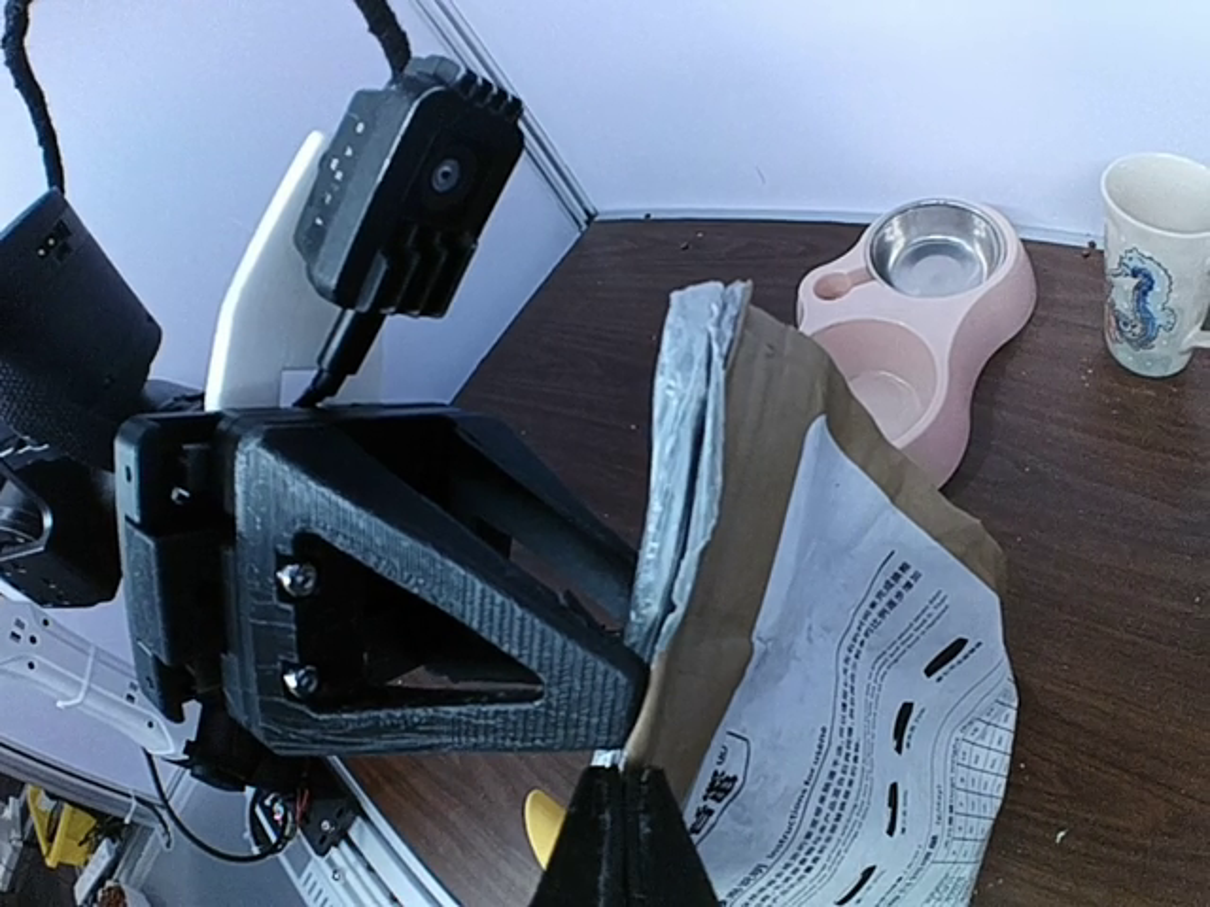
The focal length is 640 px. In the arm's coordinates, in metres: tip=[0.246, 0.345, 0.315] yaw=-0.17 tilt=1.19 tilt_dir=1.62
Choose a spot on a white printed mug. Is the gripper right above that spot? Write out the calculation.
White printed mug: pixel (1140, 322)
Going straight down, the gripper lands at: (735, 824)
Error right in the picture ≈ 0.266 m
Error up in the picture ≈ 0.254 m
Picture right, in the arm's axes = (cos(yaw), sin(yaw)) = (cos(-0.17), sin(-0.17)) = (0.986, -0.169)
Picture up, in the arm's axes = (-sin(yaw), cos(yaw)) = (0.169, 0.986)
Move = error right * picture right + error up * picture up = 0.266 * (0.986, -0.169) + 0.254 * (0.169, 0.986) = (0.305, 0.205) m
Target = tip + move = (0.246, 0.345) + (0.305, 0.205) = (0.551, 0.550) m
Length of the move = sqrt(0.305^2 + 0.205^2) = 0.367 m
Lined up (within 0.02 m)? 0.367 >= 0.02, so no
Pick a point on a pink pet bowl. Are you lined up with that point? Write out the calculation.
Pink pet bowl: pixel (914, 310)
Going straight down, the gripper lands at: (735, 824)
Error right in the picture ≈ 0.119 m
Error up in the picture ≈ 0.341 m
Picture right, in the arm's axes = (cos(yaw), sin(yaw)) = (cos(-0.17), sin(-0.17)) = (0.986, -0.169)
Picture up, in the arm's axes = (-sin(yaw), cos(yaw)) = (0.169, 0.986)
Move = error right * picture right + error up * picture up = 0.119 * (0.986, -0.169) + 0.341 * (0.169, 0.986) = (0.175, 0.316) m
Target = tip + move = (0.246, 0.345) + (0.175, 0.316) = (0.421, 0.661) m
Length of the move = sqrt(0.175^2 + 0.316^2) = 0.361 m
Lined up (within 0.02 m)? 0.361 >= 0.02, so no
